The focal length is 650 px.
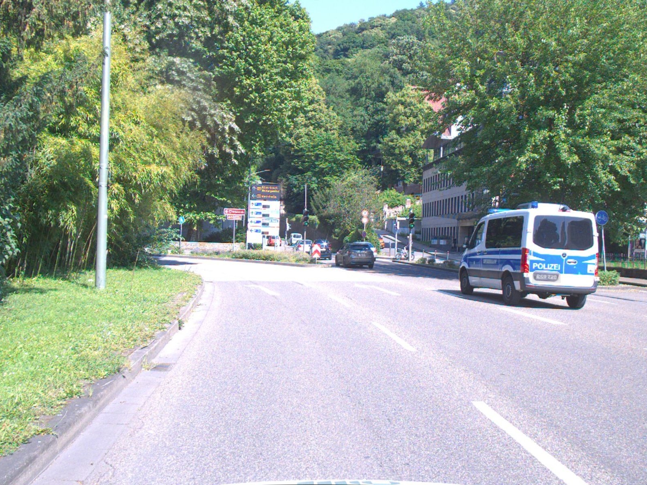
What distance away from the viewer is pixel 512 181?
1138 inches

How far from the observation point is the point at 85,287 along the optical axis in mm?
15040

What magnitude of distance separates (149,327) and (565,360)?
5852 mm

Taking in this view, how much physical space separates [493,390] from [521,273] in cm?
960

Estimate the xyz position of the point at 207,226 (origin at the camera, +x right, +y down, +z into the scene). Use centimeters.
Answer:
(-1288, -168, 7245)

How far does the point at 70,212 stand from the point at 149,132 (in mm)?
7602

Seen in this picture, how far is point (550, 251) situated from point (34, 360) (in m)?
12.2

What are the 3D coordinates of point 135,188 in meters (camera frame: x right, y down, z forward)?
(-6.26, -1.72, 21.63)

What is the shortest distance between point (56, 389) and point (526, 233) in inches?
493

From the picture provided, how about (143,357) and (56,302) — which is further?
(56,302)

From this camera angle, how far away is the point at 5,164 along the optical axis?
32.2 feet

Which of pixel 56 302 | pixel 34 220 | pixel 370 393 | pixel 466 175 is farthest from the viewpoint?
pixel 466 175

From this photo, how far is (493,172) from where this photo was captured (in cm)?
2950

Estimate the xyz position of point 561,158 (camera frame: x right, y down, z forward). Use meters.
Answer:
(9.27, -3.13, 25.58)

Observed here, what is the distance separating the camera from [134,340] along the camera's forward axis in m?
8.48

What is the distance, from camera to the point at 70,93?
14.0m

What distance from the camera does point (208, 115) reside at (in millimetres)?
32356

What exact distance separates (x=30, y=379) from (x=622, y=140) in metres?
26.5

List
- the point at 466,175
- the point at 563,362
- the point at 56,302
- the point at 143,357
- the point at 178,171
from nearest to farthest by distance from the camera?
the point at 143,357
the point at 563,362
the point at 56,302
the point at 178,171
the point at 466,175

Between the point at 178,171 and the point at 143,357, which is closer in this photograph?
the point at 143,357

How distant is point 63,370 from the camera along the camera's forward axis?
6.22m

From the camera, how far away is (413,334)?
1063 cm

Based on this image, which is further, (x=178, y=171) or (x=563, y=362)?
(x=178, y=171)
